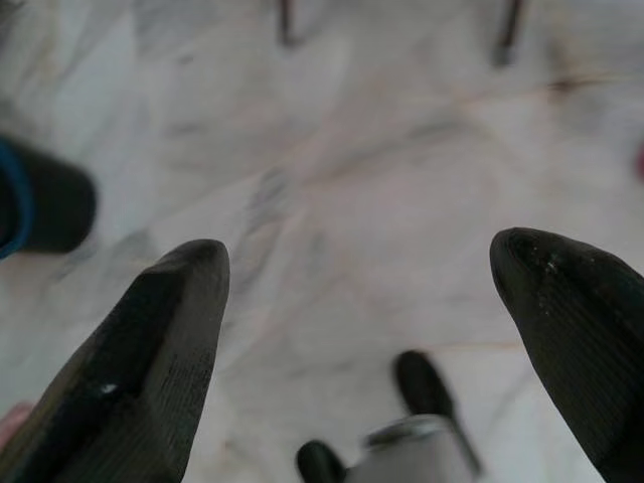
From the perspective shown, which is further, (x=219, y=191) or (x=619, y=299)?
(x=219, y=191)

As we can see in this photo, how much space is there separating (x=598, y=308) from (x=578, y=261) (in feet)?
0.035

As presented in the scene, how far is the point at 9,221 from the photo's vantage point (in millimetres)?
791

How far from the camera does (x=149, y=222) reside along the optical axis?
0.876 meters

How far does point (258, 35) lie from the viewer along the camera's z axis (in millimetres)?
848

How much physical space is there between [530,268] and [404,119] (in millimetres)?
737

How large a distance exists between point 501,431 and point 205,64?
2.869 feet

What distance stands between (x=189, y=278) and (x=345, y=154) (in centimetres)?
72.1

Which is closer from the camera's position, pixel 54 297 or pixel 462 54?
pixel 462 54

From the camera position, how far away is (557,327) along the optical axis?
2.94 inches

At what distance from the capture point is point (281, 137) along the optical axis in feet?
2.634

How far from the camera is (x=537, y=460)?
54.7 cm

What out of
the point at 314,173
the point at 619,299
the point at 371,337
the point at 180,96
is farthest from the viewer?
the point at 180,96

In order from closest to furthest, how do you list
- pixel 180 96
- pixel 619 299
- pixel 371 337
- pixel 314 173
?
pixel 619 299
pixel 371 337
pixel 314 173
pixel 180 96

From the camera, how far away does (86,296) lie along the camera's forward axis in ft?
3.003

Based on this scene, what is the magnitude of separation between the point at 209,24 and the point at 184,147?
28.1 centimetres

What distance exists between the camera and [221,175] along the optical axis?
2.717ft

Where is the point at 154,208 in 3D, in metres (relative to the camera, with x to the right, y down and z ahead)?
(-0.363, -0.069, 0.876)

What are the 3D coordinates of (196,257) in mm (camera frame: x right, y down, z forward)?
(-25, 3, 82)

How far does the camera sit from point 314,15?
0.826 metres

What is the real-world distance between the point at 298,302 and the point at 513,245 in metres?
0.631

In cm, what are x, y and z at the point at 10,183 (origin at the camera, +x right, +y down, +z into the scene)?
(-59.6, -11.0, 77.4)

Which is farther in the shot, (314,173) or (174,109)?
(174,109)
